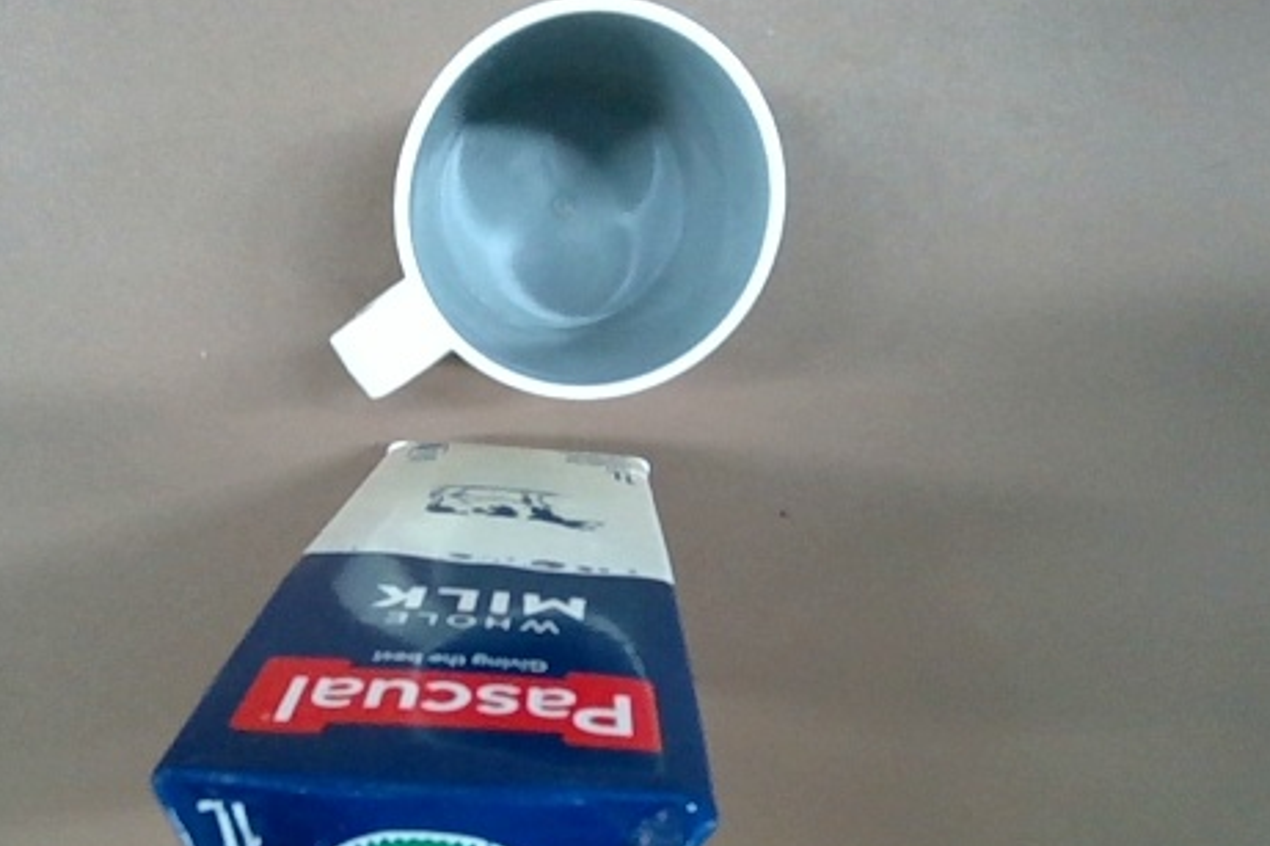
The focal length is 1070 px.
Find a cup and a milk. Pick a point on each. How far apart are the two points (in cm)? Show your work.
Cup: at (590, 199), depth ~ 31.1 cm
Milk: at (458, 726), depth ~ 13.6 cm
Offset across the image ~ 12.6 cm
Depth offset = 31.1 - 13.6 = 17.5 cm
Distance = sqrt(offset across the image**2 + depth offset**2) = sqrt(12.6**2 + 17.5**2) = 21.6 cm
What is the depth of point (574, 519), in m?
0.219
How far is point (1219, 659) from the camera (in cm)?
36.1
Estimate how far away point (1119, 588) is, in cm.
35.2
